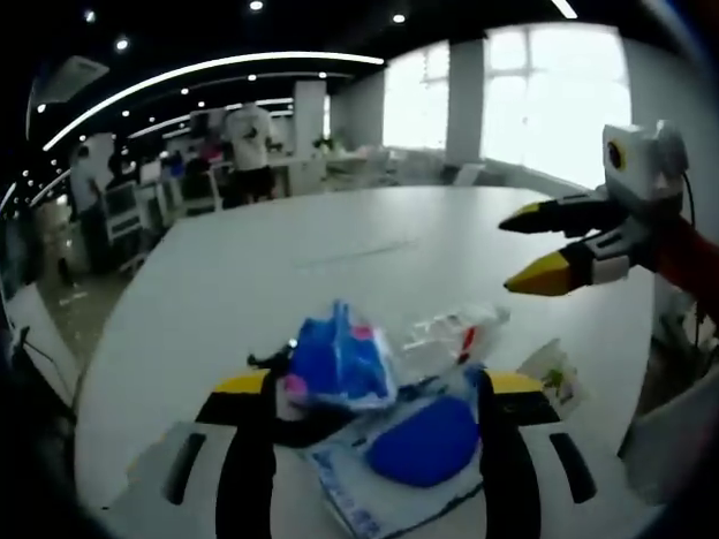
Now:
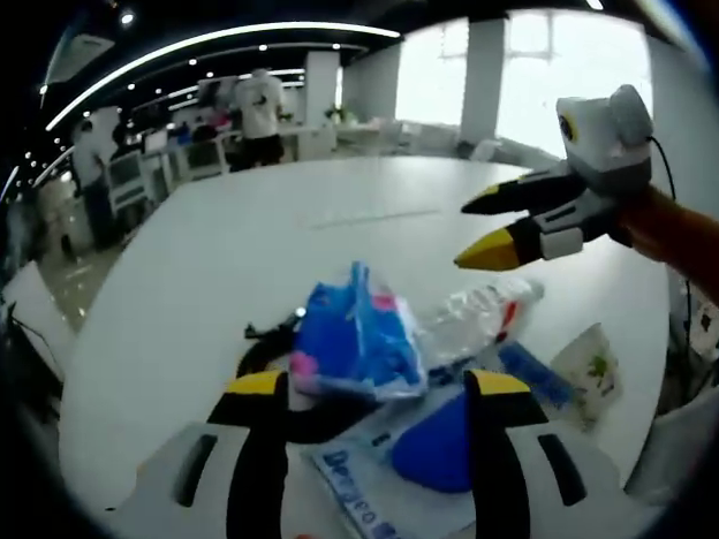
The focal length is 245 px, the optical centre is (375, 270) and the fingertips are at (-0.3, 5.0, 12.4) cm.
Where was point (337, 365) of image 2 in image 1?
[322, 384]
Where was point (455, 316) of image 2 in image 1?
[419, 342]
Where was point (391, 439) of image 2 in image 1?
[367, 442]
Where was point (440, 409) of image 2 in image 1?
[411, 418]
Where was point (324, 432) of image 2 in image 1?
[310, 437]
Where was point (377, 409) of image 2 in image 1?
[354, 419]
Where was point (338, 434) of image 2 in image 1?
[322, 439]
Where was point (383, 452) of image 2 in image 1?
[361, 452]
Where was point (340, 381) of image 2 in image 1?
[324, 396]
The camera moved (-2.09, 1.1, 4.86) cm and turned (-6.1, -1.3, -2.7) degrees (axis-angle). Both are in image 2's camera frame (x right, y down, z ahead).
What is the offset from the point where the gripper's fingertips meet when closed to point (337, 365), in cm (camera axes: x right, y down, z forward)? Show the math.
Match in image 1: (322, 384)
Lens distortion: too large to triangulate
Depth: about 16.5 cm
Right of the camera: about -2.7 cm
Down from the camera: about 6.8 cm
Offset = (right, down, depth) - fingertips = (-2.7, 6.8, 16.5) - (-0.3, 5.0, 12.4) = (-2.4, 1.8, 4.1) cm
Between the fingers? no
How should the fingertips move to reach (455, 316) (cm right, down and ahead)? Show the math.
Match in image 1: (419, 342)
Lens distortion: small
Corrected for the turn = (419, 342) rotated by (6.1, 1.3, 2.7) degrees = (421, 317)
Shift in x = 421 - 455 = -34 px
Pixels from centre = 421 - 375 = 46 px
Depth = (focal length * move right - pixels from centre * move ahead) / shift = (245 * (-2.09) - 46 * 4.86) / (-34) = (-512.05 - 223.56) / (-34) = -735.61 / (-34) = 21.6 cm
Right of the camera: about 7.5 cm
Down from the camera: about 4.2 cm
Offset = (right, down, depth) - fingertips = (7.5, 4.2, 21.6) - (-0.3, 5.0, 12.4) = (7.8, -0.8, 9.2) cm
Between the fingers? no
